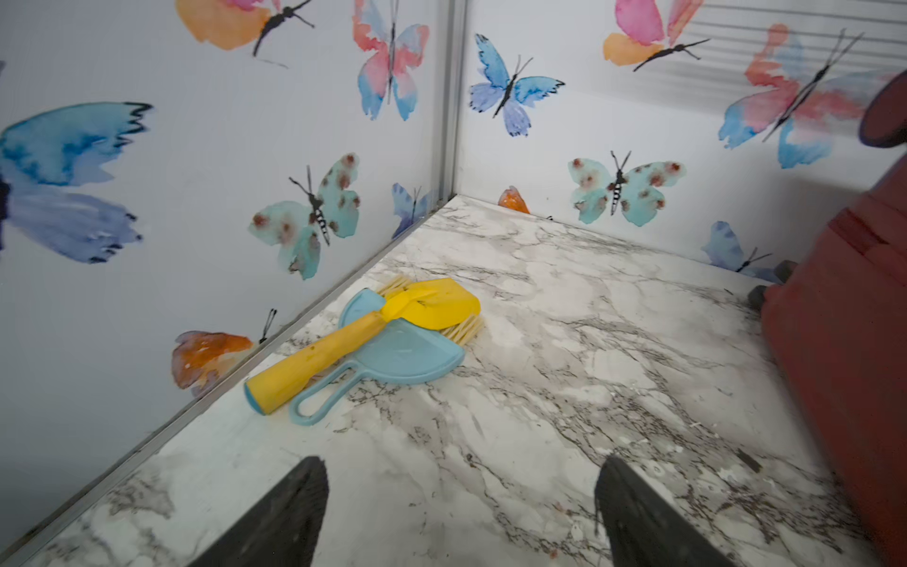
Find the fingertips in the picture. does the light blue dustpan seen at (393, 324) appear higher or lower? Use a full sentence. In the picture, the light blue dustpan seen at (393, 324) appears higher than the fingertips.
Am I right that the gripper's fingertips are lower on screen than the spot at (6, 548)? No.
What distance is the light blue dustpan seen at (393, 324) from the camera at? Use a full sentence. From the look of it, the light blue dustpan seen at (393, 324) is 289 millimeters from the camera.
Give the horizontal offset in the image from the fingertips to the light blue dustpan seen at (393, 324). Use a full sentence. I need to move sideways to line up with the light blue dustpan seen at (393, 324), and the move is 58 millimeters left.
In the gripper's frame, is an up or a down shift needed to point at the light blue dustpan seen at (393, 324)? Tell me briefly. You'd move down.
